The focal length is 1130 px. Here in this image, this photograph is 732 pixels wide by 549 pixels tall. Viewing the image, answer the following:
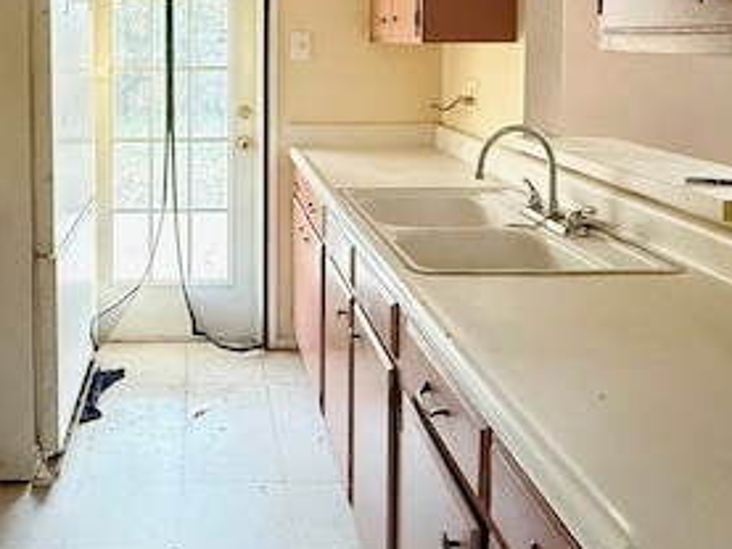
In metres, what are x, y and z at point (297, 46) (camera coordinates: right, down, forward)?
(-0.28, -0.94, 4.60)

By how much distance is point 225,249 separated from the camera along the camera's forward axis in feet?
15.8

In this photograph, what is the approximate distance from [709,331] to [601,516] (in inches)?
28.9

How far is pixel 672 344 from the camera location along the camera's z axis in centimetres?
168

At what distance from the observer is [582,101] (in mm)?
3623

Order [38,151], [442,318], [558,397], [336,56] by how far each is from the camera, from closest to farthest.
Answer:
[558,397] < [442,318] < [38,151] < [336,56]

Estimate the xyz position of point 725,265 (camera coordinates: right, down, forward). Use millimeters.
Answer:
(618, -20, 2089)

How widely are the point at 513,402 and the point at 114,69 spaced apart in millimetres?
3558

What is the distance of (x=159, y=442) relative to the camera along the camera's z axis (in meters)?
3.71

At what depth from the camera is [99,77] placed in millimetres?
4580

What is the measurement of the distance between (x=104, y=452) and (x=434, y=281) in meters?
1.90

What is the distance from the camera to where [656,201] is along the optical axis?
2445 mm

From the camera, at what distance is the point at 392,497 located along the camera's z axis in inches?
90.0

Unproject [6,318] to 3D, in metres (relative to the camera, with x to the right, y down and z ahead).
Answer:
(-1.05, 0.13, 3.23)

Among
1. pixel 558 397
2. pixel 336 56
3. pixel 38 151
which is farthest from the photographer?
pixel 336 56

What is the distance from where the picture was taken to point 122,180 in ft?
15.4

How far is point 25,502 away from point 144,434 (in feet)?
2.09

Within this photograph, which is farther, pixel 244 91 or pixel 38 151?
pixel 244 91

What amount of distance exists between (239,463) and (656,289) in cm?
187

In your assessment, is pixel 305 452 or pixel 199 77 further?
pixel 199 77

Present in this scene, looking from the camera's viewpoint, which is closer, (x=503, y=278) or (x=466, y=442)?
(x=466, y=442)

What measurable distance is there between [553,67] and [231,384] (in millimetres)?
1685

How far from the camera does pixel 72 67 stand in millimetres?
3517
